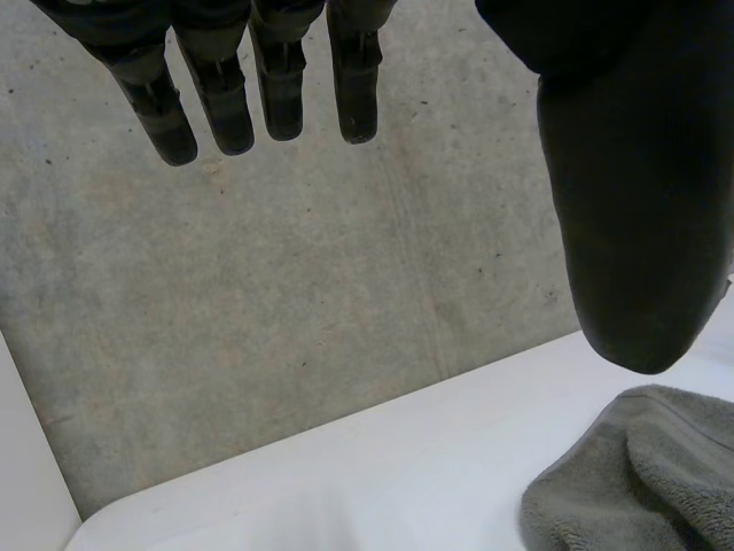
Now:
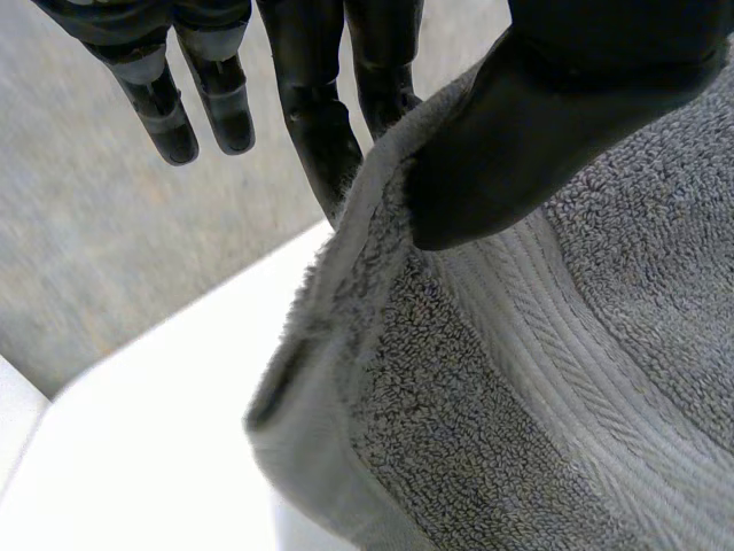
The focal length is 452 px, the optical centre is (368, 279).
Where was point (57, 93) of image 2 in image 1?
[214, 301]
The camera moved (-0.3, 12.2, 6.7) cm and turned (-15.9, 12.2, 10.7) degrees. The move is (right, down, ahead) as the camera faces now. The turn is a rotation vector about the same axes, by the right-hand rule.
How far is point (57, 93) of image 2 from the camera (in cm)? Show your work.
Match in image 1: (214, 301)
Lens distortion: small
Without the rotation = (214, 301) rotated by (15.9, -12.2, -10.7) degrees = (88, 212)
Parallax in y = 212 - 93 = 119 px
Pixels from centre = 212 - 279 = -67 px
Depth = (focal length * move down - pixels from centre * move ahead) / parallax = (452 * 12.2 - (-67) * 6.7) / 119 = (5514.4 - (-448.9)) / 119 = 5963.3 / 119 = 50.1 cm
